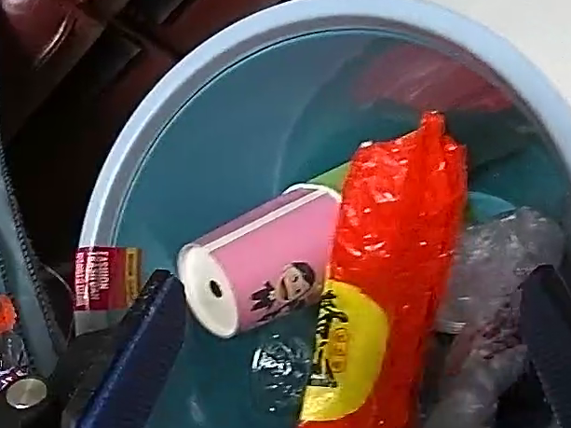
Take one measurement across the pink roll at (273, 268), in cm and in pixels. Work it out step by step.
Real span ≈ 5.3 cm
Endpoints: (244, 215), (293, 304)
Apparent span = √((293 − 244)² + (304 − 215)²) = 102 px
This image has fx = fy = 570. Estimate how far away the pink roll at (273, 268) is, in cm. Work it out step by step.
Depth = focal length × real span ÷ apparent span = 570 × 5.3 ÷ 102 = 29.6 cm
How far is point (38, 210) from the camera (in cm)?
65.5
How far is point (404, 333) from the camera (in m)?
0.245
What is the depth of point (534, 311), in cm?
10.4
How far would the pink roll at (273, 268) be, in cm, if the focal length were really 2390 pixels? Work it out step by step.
Depth = focal length × real span ÷ apparent span = 2390 × 5.3 ÷ 102 = 124.2 cm
